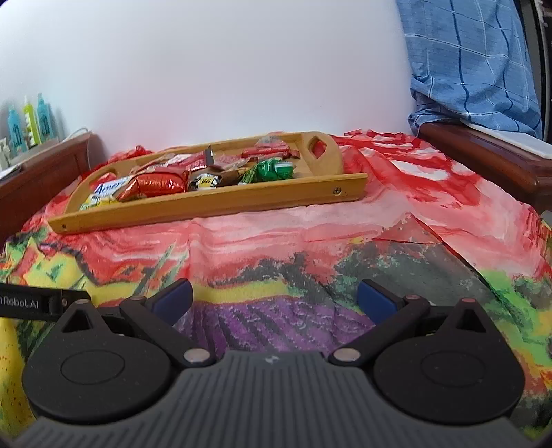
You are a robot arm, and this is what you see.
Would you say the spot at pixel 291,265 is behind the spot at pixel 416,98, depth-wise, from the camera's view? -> no
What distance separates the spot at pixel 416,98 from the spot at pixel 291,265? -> 63.0 cm
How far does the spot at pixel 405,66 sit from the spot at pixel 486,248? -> 60.9 cm
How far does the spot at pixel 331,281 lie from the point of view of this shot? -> 16.2 cm
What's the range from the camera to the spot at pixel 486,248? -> 15.6 cm
